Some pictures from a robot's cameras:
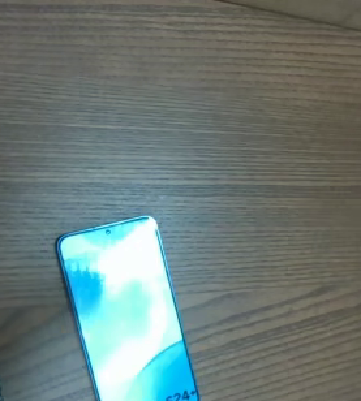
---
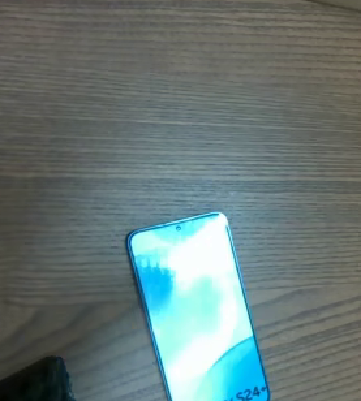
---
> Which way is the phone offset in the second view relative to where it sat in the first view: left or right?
right
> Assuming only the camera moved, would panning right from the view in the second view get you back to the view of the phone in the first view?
yes
